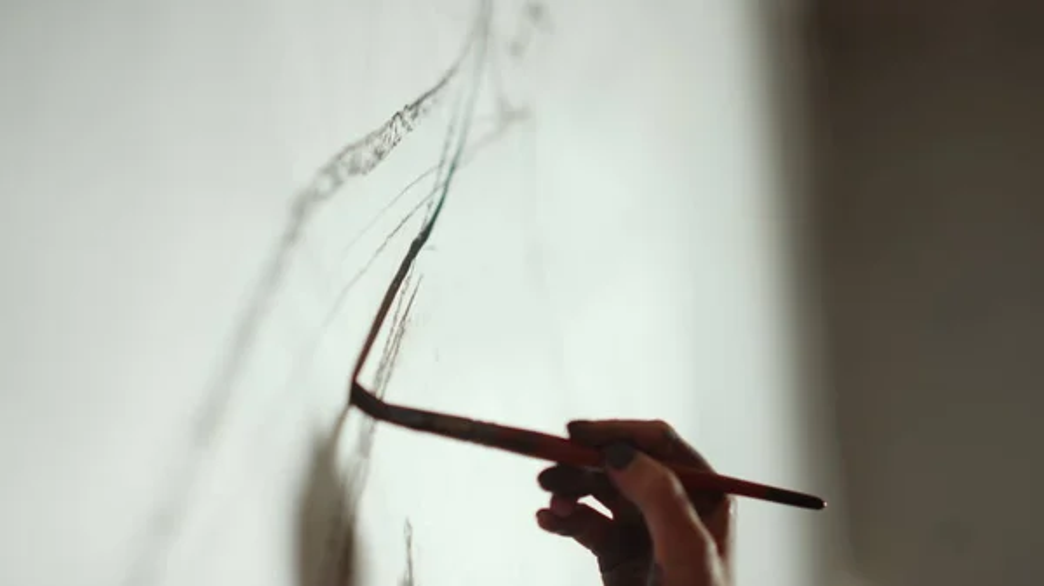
distance camera to the paintbrush at (x=561, y=449): 20.0 inches
point-to-point distance the paintbrush at (x=561, y=449)–the point at (x=180, y=433): 6.2 inches
depth to the point at (x=441, y=345): 22.3 inches
depth of the point at (x=171, y=11): 17.2 inches
viewer distance to the point at (x=180, y=433): 17.0 inches
camera-to-point at (x=169, y=383) distance: 16.9 inches
